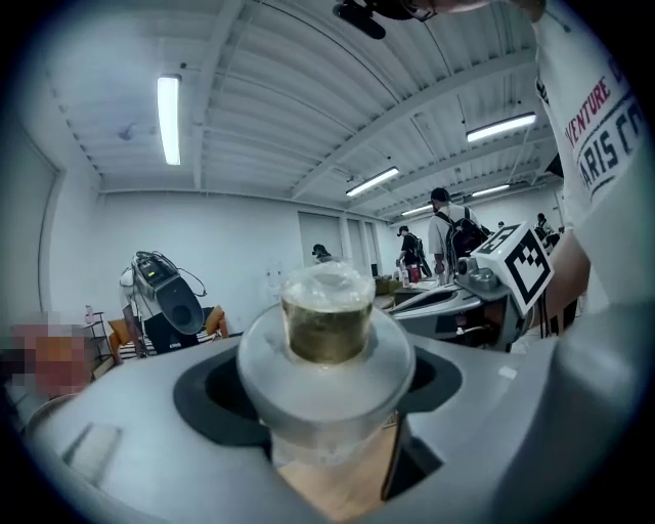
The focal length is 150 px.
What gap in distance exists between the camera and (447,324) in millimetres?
129

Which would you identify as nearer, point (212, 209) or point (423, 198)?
point (212, 209)

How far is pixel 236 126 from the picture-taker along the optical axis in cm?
135.3

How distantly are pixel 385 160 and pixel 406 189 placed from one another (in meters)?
1.689

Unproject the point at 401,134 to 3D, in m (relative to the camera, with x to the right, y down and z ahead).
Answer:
(1.161, -1.903, 1.813)

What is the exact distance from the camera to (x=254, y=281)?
9.008 ft

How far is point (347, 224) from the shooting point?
4.604m

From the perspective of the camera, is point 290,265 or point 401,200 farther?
point 401,200

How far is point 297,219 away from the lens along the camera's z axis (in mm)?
3553

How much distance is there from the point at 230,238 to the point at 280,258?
1065 mm

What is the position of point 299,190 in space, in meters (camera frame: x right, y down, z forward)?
(-0.529, -1.426, 3.000)

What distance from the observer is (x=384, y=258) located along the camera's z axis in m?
5.084

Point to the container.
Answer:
(328, 329)

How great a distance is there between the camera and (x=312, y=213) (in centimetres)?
391.4

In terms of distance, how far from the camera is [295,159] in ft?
7.305

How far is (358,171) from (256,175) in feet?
6.478

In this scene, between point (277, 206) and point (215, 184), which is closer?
point (215, 184)

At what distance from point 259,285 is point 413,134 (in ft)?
12.148
